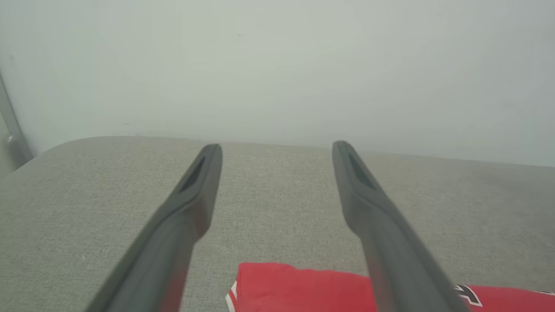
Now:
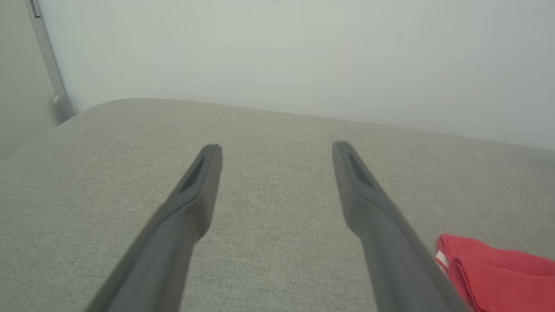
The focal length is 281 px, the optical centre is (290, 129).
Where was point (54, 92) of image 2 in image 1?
[8, 132]
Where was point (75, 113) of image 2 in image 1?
[33, 155]
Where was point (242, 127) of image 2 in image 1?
hidden
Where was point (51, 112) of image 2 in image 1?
[5, 154]
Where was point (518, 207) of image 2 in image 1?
[471, 227]
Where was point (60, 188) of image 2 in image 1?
[13, 249]
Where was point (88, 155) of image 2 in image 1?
[43, 209]
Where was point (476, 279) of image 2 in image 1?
hidden
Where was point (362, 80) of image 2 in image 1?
[325, 105]
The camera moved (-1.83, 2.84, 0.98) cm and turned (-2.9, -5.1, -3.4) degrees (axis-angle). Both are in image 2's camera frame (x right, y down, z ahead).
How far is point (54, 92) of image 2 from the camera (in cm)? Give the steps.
Match in image 1: (8, 132)
Lens distortion: too large to triangulate
Estimated depth ≈ 71.6 cm
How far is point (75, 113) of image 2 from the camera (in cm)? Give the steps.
Match in image 1: (33, 155)
Lens distortion: too large to triangulate
Estimated depth ≈ 78.3 cm
